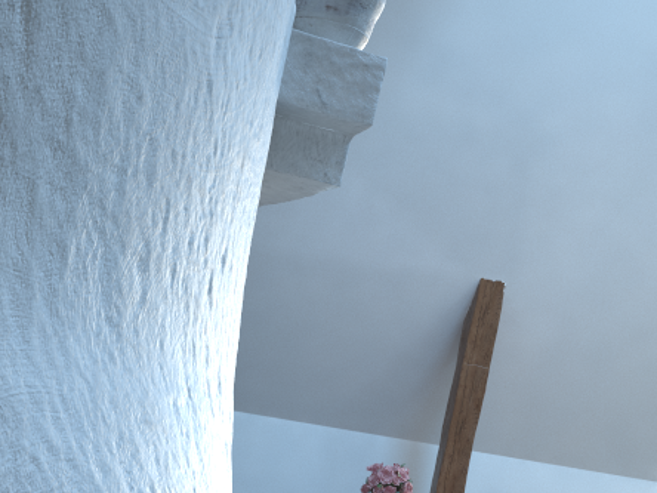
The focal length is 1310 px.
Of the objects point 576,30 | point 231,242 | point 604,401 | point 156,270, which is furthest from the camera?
point 604,401

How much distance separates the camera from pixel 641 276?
276 inches

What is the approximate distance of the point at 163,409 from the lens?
1.55 meters

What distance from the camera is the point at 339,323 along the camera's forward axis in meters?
7.18

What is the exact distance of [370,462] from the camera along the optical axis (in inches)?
299

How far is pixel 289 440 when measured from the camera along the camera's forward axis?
7.55 meters

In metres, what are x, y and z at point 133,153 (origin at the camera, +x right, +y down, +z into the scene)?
(-0.22, -0.11, 1.52)

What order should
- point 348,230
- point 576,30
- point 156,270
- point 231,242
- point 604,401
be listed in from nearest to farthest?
point 156,270, point 231,242, point 576,30, point 348,230, point 604,401

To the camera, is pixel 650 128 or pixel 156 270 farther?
pixel 650 128

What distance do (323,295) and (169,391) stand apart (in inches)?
216

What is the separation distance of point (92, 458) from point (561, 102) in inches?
211

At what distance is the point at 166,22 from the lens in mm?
1564

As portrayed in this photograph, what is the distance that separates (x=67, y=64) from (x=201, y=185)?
0.33 m

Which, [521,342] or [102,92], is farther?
[521,342]

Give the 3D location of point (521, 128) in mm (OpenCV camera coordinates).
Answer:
(960, -587, 6521)

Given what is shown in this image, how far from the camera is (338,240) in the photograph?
6.88 meters

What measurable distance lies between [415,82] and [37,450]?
5.26 m

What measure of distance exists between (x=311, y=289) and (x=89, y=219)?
561 centimetres

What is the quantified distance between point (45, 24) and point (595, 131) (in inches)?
213

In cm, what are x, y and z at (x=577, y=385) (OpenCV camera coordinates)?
(143, 80, 743)

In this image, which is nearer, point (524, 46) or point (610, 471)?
point (524, 46)

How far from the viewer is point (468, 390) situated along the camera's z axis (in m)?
7.03

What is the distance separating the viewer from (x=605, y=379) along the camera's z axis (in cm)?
741
